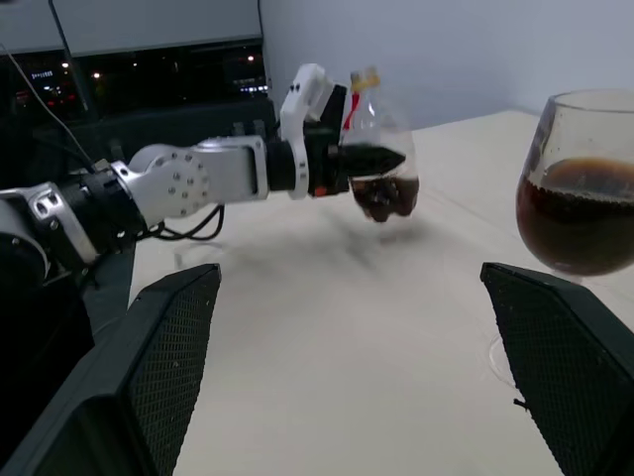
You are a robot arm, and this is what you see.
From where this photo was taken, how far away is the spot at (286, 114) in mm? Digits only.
356
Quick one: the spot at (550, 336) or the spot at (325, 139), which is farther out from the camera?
spot at (325, 139)
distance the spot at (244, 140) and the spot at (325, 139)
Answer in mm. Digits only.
75
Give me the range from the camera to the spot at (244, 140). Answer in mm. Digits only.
357
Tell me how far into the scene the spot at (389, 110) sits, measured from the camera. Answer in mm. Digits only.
386
